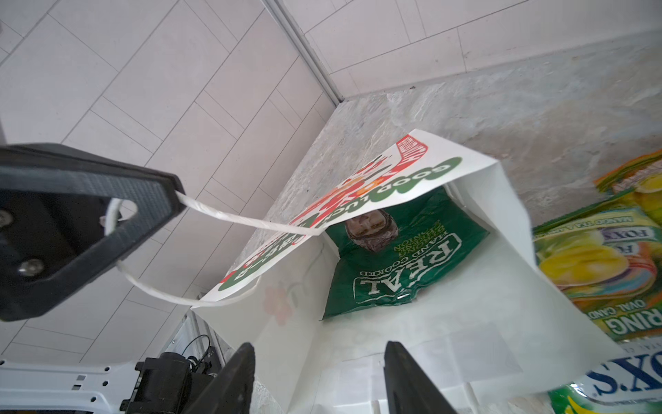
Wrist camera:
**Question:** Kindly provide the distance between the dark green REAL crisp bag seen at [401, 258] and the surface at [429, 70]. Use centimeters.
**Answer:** roughly 44.0 cm

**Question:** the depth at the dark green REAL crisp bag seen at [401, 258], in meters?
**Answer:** roughly 0.311 m

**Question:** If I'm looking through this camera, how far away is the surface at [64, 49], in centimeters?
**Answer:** roughly 46.0 cm

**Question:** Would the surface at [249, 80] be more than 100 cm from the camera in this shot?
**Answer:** no

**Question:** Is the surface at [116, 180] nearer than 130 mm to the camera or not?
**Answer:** yes

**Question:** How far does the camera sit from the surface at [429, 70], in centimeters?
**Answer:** roughly 52.0 cm

